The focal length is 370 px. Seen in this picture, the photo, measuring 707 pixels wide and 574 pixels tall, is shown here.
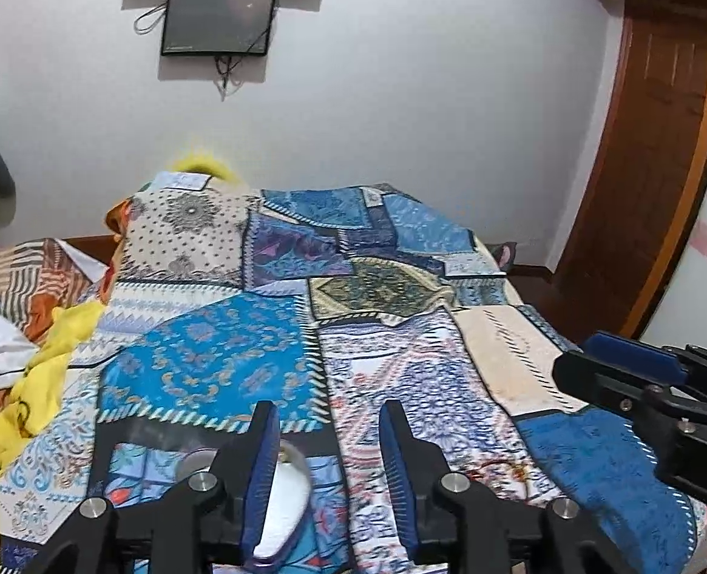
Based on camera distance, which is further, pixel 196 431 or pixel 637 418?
pixel 196 431

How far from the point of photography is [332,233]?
2.686ft

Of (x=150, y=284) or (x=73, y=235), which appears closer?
(x=150, y=284)

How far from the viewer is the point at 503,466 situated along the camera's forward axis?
0.26 metres

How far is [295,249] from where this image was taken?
29.01 inches

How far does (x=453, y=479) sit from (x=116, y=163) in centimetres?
161.6

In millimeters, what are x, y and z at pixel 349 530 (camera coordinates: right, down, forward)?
(-1, 162, 212)

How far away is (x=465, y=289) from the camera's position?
73.0 cm

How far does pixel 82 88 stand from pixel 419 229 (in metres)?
1.38

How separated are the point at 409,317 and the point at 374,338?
73 millimetres

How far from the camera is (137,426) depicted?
0.26 metres

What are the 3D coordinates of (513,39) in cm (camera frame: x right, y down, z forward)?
(79.9, -123.4, 142.2)

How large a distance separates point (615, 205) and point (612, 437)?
1.94m

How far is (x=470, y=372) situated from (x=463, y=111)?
1.58 m

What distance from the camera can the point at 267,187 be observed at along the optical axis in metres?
1.52

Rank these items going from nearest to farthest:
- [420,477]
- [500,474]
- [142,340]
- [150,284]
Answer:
[420,477] < [500,474] < [142,340] < [150,284]

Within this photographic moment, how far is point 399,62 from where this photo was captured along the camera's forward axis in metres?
1.38

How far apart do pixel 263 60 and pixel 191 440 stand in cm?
140.9

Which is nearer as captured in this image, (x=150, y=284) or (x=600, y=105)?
(x=150, y=284)

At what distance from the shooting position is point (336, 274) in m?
0.59

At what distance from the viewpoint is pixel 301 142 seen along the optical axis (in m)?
1.47

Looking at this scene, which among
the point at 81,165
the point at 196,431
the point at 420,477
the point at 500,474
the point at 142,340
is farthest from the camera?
the point at 81,165

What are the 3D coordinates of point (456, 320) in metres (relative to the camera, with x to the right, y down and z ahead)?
(0.139, 0.044, 0.488)
